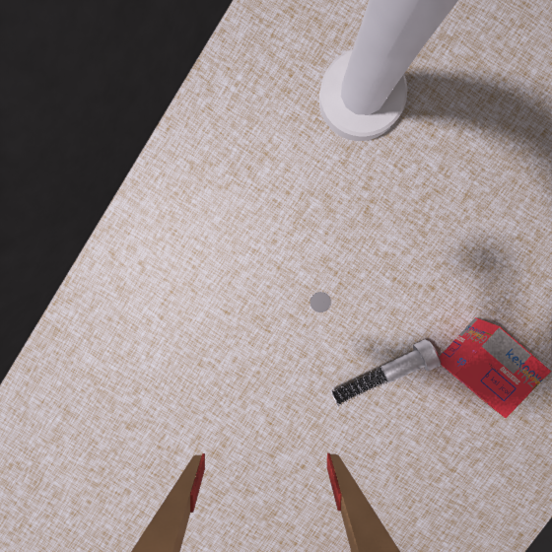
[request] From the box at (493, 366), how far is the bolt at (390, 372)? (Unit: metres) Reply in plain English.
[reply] Roughly 0.098 m in a straight line.
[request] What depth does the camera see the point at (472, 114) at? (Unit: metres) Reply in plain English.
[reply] It's about 0.406 m away.
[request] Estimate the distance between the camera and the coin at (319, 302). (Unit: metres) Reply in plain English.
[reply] I'd estimate 0.424 m.
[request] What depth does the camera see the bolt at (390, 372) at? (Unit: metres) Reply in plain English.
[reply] Approximately 0.404 m.
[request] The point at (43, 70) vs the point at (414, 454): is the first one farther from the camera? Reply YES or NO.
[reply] YES
